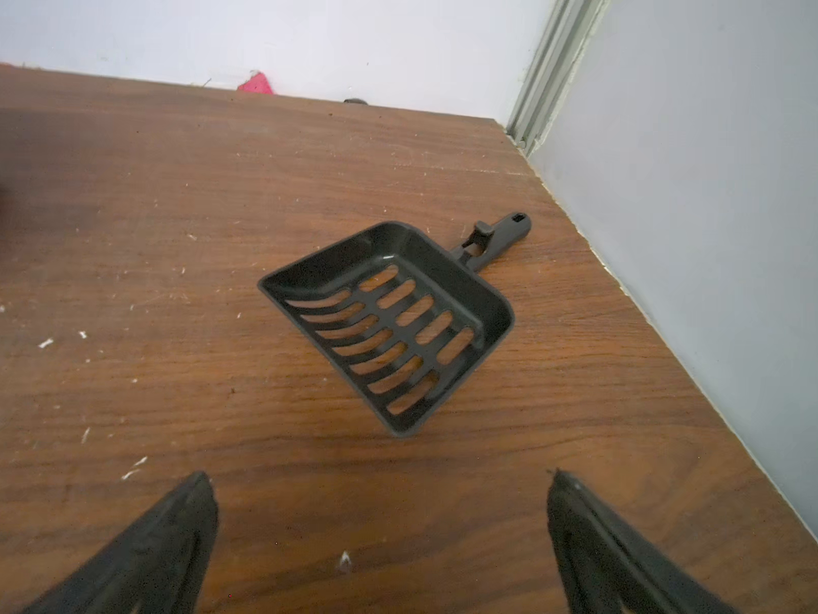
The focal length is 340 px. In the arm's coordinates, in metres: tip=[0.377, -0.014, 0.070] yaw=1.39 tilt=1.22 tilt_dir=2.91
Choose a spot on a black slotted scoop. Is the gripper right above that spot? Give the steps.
Black slotted scoop: pixel (394, 329)
Going straight down, the gripper lands at: (357, 540)
Error right in the image ≈ 0.017 m
Error up in the image ≈ 0.097 m
Image right, in the arm's axes = (cos(yaw), sin(yaw)) = (cos(1.39), sin(1.39)) = (0.180, 0.984)
Image up, in the arm's axes = (-sin(yaw), cos(yaw)) = (-0.984, 0.180)
Move = error right × image right + error up × image up = 0.017 × (0.180, 0.984) + 0.097 × (-0.984, 0.180) = (-0.092, 0.034) m
Goal = tip + move = (0.377, -0.014) + (-0.092, 0.034) = (0.285, 0.020) m
Distance to move = √((-0.092)² + 0.034²) = 0.098 m
Lined up (within 0.02 m)? 0.098 ≥ 0.02, so no
